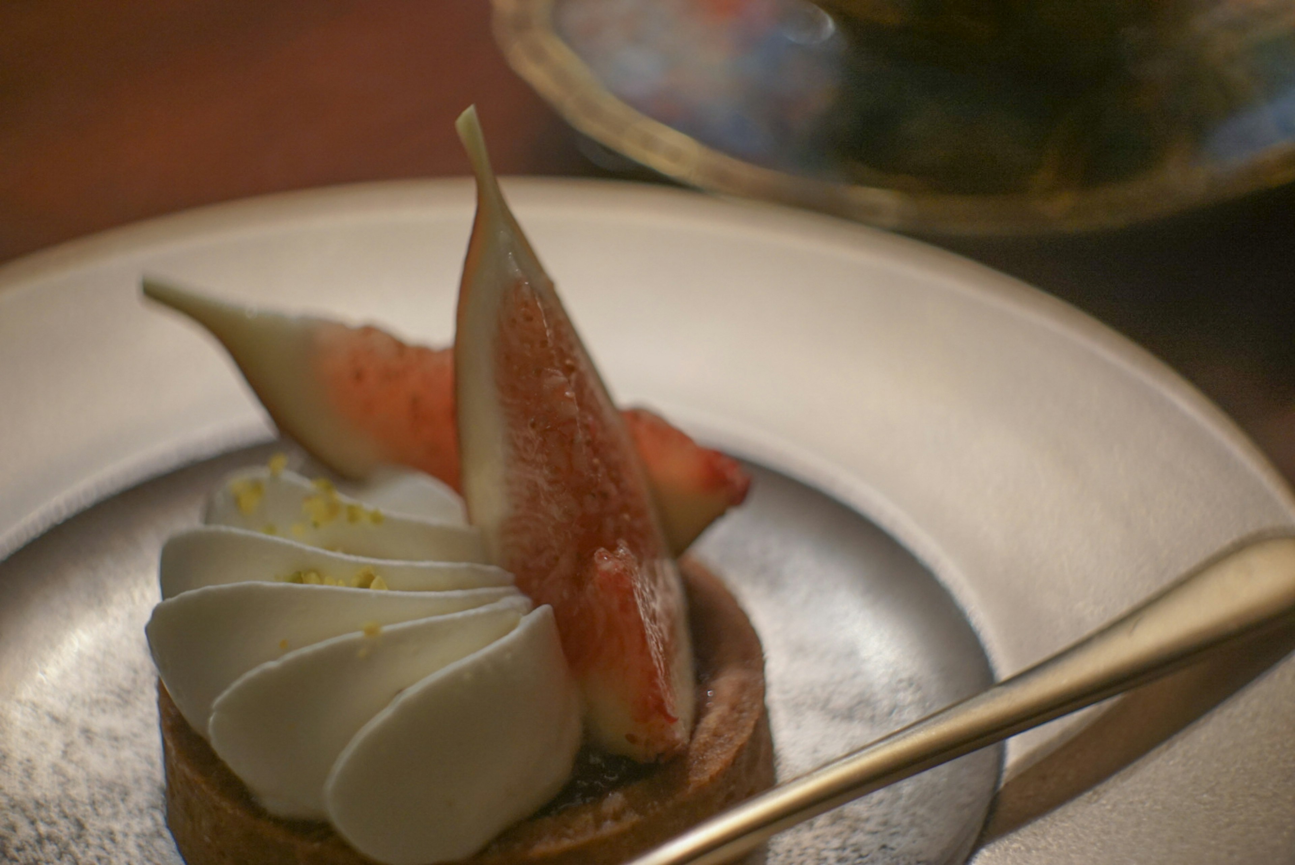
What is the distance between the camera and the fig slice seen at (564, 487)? 176 millimeters.
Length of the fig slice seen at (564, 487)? 66 millimeters.
